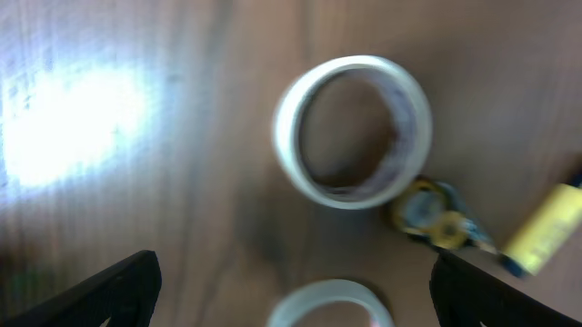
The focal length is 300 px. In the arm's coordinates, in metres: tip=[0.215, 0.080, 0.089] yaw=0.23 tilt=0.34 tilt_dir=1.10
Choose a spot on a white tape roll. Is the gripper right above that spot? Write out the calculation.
White tape roll: pixel (398, 89)
Going straight down, the gripper lands at: (256, 186)
Gap right in the image ≈ 0.084 m
Gap up in the image ≈ 0.062 m
Image right, in the arm's axes = (cos(yaw), sin(yaw)) = (cos(0.23), sin(0.23)) = (0.974, 0.228)
Image up, in the arm's axes = (-sin(yaw), cos(yaw)) = (-0.228, 0.974)
Move = gap right × image right + gap up × image up = 0.084 × (0.974, 0.228) + 0.062 × (-0.228, 0.974) = (0.068, 0.080) m
New position = tip + move = (0.215, 0.080) + (0.068, 0.080) = (0.283, 0.160) m
Length of the move = √(0.068² + 0.080²) = 0.105 m
Lined up (within 0.02 m)? 0.105 ≥ 0.02, so no
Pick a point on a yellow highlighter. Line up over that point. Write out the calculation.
Yellow highlighter: pixel (534, 244)
Going straight down, the gripper lands at: (256, 186)
Gap right in the image ≈ 0.218 m
Gap up in the image ≈ -0.054 m
Image right, in the arm's axes = (cos(yaw), sin(yaw)) = (cos(0.23), sin(0.23)) = (0.974, 0.228)
Image up, in the arm's axes = (-sin(yaw), cos(yaw)) = (-0.228, 0.974)
Move = gap right × image right + gap up × image up = 0.218 × (0.974, 0.228) + (-0.054) × (-0.228, 0.974) = (0.225, -0.003) m
New position = tip + move = (0.215, 0.080) + (0.225, -0.003) = (0.440, 0.077) m
Length of the move = √(0.225² + (-0.003)²) = 0.225 m
Lined up before moving (within 0.02 m)? 0.225 ≥ 0.02, so no
